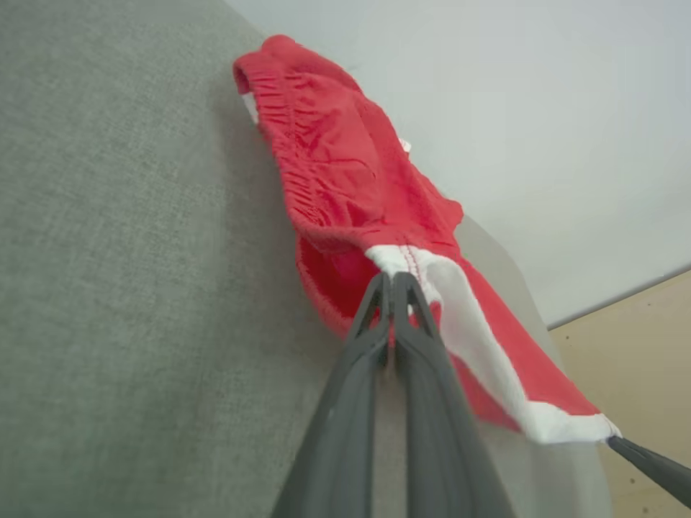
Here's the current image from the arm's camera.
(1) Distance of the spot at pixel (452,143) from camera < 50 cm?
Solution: no
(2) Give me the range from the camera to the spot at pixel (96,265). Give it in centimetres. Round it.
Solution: 14 cm
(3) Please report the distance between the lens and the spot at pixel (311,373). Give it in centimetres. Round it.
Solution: 18 cm
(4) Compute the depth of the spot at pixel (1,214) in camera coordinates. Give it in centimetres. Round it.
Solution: 12 cm
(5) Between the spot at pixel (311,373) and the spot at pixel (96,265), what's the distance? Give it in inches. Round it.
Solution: 4 in
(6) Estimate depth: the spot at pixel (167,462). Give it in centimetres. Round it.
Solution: 12 cm
